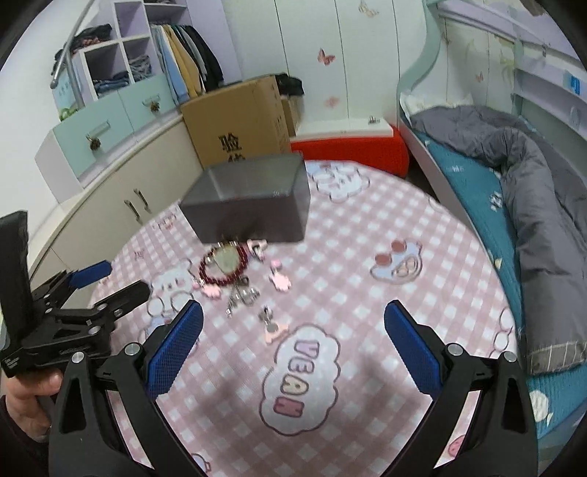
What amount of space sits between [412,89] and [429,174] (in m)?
0.77

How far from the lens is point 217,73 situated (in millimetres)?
1164

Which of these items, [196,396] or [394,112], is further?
[394,112]

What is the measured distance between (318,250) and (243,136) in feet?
3.12

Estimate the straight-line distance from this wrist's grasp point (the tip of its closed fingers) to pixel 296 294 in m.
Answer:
0.09

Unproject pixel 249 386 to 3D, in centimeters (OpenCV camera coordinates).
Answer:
(-3.6, 12.2, 15.6)

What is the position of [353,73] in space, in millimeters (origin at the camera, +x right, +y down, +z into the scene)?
(418, -1152, 1231)

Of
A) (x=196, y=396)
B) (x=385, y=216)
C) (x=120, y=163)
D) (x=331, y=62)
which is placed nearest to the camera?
(x=196, y=396)

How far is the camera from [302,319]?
0.19 m

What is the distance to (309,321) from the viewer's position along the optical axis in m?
0.19

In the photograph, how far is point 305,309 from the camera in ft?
0.66

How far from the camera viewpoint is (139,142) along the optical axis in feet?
2.54

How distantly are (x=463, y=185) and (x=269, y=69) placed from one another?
1.43 meters

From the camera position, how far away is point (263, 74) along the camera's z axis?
1.31m

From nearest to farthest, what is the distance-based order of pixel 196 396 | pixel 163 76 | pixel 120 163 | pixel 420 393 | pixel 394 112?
pixel 420 393, pixel 196 396, pixel 120 163, pixel 163 76, pixel 394 112

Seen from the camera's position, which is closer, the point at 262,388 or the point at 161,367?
the point at 161,367

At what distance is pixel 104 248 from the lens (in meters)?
0.59

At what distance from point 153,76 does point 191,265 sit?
1252 mm

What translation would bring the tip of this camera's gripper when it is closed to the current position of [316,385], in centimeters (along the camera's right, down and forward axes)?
(1.7, 7.8, 2.0)

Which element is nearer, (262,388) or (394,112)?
(262,388)

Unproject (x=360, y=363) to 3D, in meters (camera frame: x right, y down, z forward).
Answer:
(0.053, 0.099, 0.155)

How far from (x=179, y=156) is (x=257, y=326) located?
1.07 m

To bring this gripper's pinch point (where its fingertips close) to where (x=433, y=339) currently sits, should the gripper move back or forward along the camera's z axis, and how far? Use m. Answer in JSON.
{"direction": "back", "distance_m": 0.059}

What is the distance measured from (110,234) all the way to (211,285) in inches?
26.86

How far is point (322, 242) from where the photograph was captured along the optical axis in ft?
0.83

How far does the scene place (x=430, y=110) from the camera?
1059 millimetres

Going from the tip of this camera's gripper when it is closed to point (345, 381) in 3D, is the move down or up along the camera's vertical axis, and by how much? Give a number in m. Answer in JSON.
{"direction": "down", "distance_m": 0.074}
